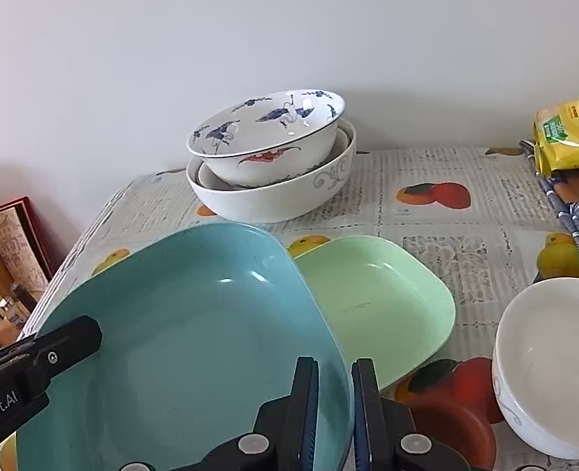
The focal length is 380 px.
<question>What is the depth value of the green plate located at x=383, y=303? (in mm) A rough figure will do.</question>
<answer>305</answer>
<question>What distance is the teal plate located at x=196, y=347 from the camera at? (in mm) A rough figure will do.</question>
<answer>157</answer>
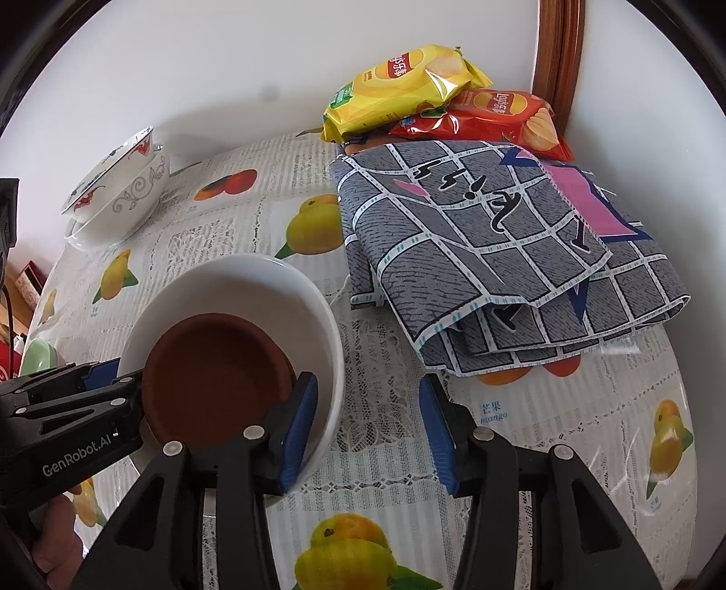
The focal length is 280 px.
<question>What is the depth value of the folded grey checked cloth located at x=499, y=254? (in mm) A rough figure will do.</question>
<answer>153</answer>
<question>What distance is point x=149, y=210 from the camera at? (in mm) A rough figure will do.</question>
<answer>257</answer>
